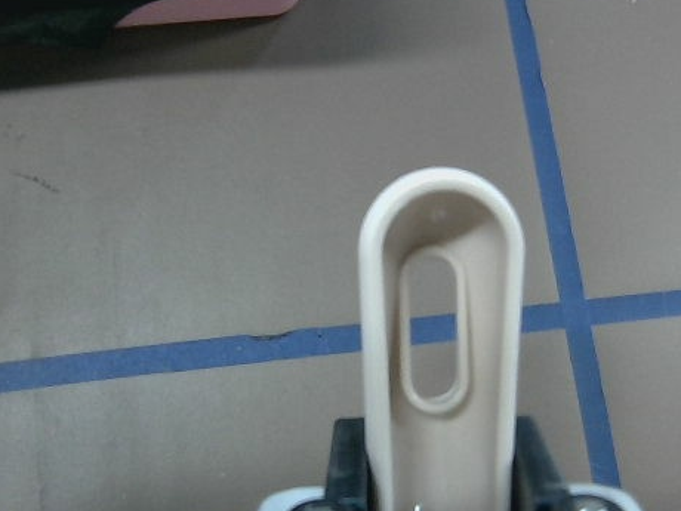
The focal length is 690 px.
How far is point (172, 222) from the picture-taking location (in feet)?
0.835

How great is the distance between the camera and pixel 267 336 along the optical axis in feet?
0.800

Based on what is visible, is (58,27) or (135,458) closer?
(135,458)

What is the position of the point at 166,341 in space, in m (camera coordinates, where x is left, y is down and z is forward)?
(0.060, 0.030, 0.243)

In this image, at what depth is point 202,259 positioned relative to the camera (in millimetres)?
251

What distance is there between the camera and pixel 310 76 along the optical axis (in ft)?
0.887

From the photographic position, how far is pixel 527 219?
0.841 ft

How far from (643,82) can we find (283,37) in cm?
14.4

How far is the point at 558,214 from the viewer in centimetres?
25.7

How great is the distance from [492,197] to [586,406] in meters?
0.137

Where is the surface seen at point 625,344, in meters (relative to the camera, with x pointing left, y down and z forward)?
(-0.104, 0.032, 0.244)

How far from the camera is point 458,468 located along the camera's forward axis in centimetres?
14.9

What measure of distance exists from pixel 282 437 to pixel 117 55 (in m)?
0.156

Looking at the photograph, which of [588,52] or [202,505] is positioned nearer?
[202,505]

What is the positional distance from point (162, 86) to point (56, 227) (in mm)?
65

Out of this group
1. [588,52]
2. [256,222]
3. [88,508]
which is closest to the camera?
[88,508]

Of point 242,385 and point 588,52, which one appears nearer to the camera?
point 242,385

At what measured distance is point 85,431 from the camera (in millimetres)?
235

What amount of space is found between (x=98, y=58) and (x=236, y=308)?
11.0cm

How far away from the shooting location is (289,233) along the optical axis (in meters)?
0.254

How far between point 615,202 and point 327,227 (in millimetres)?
110

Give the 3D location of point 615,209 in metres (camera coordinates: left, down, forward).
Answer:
(-0.104, -0.018, 0.258)

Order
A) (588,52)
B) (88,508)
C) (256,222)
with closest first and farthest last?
(88,508) → (256,222) → (588,52)
